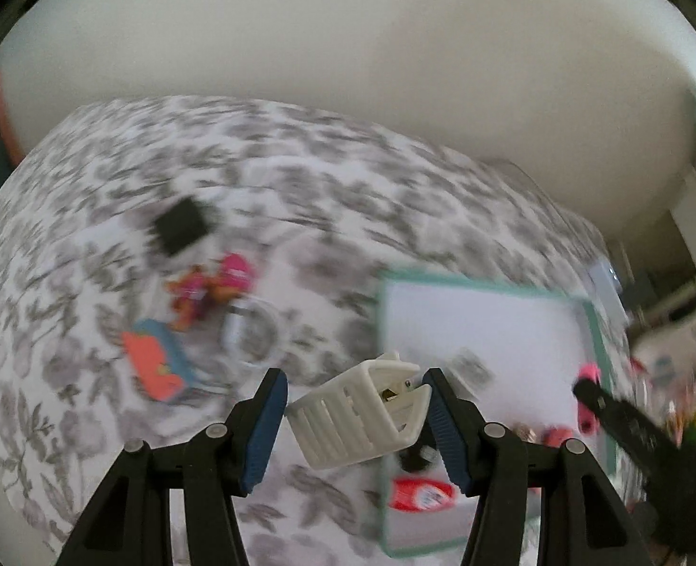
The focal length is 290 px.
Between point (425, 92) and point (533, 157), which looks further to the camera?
point (533, 157)

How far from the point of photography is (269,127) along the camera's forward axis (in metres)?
0.371

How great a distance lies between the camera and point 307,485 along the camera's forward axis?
0.583 ft

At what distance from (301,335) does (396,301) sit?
3.53 inches

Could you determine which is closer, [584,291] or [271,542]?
[271,542]

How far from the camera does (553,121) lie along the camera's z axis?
33.7 centimetres

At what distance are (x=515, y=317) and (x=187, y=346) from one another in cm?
32.1

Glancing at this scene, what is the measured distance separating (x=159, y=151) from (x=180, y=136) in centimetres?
4.1

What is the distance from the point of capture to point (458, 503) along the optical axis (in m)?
0.179

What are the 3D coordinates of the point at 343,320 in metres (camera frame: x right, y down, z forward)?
(-0.003, 0.032, 0.249)

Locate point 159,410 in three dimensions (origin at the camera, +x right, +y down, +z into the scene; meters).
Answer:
(-0.153, 0.100, 0.182)

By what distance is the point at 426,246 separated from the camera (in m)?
0.305

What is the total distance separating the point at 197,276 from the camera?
22.2 centimetres

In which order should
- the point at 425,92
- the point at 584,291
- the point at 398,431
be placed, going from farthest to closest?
1. the point at 425,92
2. the point at 584,291
3. the point at 398,431

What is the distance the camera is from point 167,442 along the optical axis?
17.1 cm

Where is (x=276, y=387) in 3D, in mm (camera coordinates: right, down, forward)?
(-26, 37, 98)

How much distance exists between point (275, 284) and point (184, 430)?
14.8 centimetres

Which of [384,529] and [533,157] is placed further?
[533,157]

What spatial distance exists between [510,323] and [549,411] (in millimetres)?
108

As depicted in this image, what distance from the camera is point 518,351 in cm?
25.8

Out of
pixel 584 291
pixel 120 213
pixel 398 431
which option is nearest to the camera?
pixel 398 431

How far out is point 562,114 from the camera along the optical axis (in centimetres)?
32.0

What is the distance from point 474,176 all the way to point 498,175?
0.213 ft
